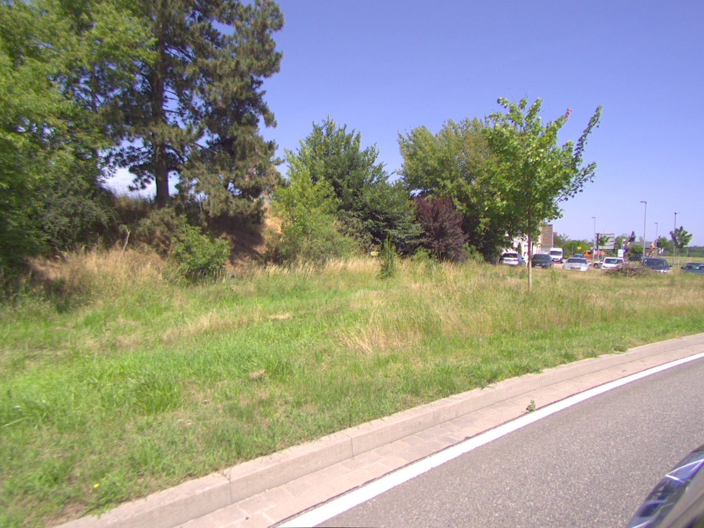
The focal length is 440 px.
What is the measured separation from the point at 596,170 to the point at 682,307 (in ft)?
16.0

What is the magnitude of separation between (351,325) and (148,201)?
12.3 metres

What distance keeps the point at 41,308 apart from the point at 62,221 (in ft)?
11.3

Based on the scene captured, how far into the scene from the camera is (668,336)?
820 centimetres

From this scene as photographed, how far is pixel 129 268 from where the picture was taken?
443 inches

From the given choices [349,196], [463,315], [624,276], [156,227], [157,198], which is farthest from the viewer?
[624,276]

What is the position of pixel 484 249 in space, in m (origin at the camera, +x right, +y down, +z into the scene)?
(12.47, -1.36, 42.04)

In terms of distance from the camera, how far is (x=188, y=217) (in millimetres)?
13281

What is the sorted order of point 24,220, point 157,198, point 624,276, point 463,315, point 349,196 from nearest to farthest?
1. point 463,315
2. point 24,220
3. point 157,198
4. point 349,196
5. point 624,276

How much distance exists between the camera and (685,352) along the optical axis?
24.9ft

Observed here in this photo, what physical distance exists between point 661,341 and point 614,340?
3.48 feet

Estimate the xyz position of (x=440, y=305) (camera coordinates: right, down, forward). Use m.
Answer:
(1.70, 0.76, 8.55)

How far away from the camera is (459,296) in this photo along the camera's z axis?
9103mm

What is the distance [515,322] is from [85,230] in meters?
10.7

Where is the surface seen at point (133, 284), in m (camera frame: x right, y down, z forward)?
(-5.07, 0.45, 9.85)

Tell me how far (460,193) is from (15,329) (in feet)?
113

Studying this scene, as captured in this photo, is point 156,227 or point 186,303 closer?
point 186,303

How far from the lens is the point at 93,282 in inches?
379

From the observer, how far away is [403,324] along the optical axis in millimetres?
6881

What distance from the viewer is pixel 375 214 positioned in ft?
80.7

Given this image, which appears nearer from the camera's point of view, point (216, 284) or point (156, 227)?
point (216, 284)

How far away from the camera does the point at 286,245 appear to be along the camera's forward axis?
1675cm

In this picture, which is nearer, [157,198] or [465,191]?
[157,198]
